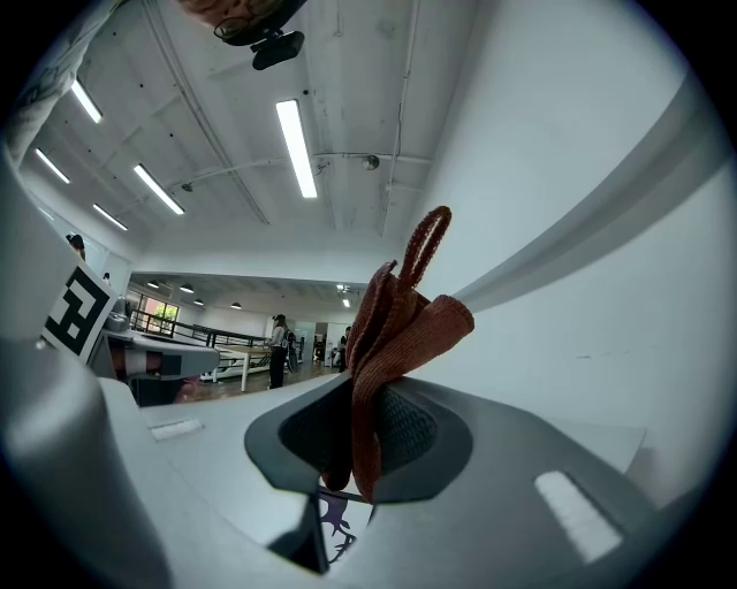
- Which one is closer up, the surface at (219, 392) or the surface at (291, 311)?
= surface at (219, 392)
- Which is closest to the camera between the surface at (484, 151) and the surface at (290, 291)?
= surface at (484, 151)
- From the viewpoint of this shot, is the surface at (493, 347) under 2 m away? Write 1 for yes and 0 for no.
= 1
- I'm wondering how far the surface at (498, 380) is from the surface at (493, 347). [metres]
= 0.20
